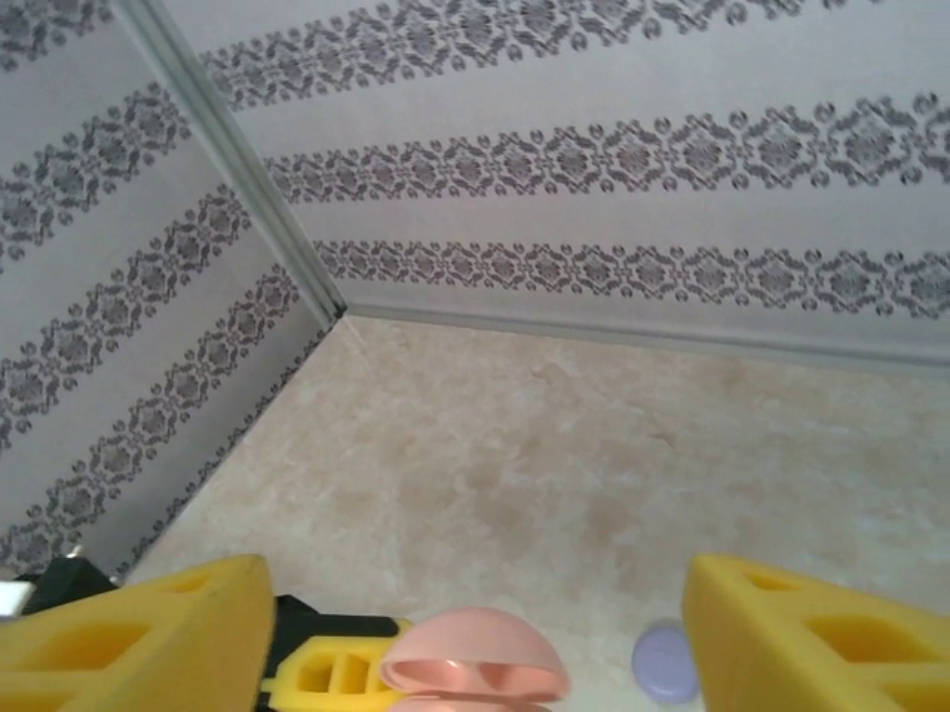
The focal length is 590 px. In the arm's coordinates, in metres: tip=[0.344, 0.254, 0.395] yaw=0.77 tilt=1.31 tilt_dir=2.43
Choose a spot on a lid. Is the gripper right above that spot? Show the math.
Lid: pixel (466, 659)
Spot straight below the gripper: below the image
Gap right in the image: about -0.022 m
Gap up in the image: about 0.010 m
Image right, in the arm's axes = (cos(yaw), sin(yaw)) = (cos(0.77), sin(0.77)) = (0.718, 0.696)
Image up, in the arm's axes = (-sin(yaw), cos(yaw)) = (-0.696, 0.718)
Move = gap right * image right + gap up * image up = -0.022 * (0.718, 0.696) + 0.010 * (-0.696, 0.718) = (-0.023, -0.008) m
Target = tip + move = (0.344, 0.254) + (-0.023, -0.008) = (0.321, 0.246) m
Length of the move = sqrt((-0.023)^2 + (-0.008)^2) = 0.024 m
Lined up (within 0.02 m)? 0.024 >= 0.02, so no
